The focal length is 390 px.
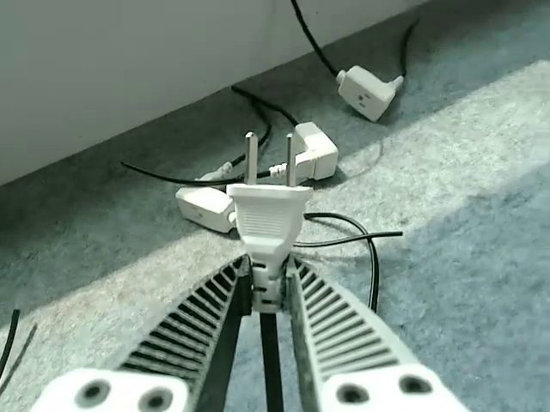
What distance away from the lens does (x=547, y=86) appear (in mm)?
378

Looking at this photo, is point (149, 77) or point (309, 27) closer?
point (149, 77)

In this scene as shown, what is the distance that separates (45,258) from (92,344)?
10.4 cm

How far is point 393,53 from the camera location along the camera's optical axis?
454mm

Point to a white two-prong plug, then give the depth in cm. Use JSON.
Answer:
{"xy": [268, 215], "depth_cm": 12.5}

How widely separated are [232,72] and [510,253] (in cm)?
34.0

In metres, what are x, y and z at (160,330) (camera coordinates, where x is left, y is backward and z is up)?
(0.027, -0.093, -0.030)

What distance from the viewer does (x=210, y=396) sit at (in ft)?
0.281

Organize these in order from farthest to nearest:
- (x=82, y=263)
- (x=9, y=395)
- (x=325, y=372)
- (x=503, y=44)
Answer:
(x=503, y=44)
(x=82, y=263)
(x=9, y=395)
(x=325, y=372)

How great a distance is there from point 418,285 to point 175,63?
12.86 inches

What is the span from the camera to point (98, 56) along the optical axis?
14.69 inches

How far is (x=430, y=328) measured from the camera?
0.809ft

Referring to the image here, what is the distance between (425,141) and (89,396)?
0.344 meters

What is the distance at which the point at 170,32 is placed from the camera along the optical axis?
393 mm

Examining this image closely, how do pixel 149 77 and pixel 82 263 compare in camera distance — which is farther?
pixel 149 77

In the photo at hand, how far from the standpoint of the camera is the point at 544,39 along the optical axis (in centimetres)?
42.8

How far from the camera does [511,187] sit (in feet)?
1.008

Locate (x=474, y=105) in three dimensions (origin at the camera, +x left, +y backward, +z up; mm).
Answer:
(-193, -376, 97)
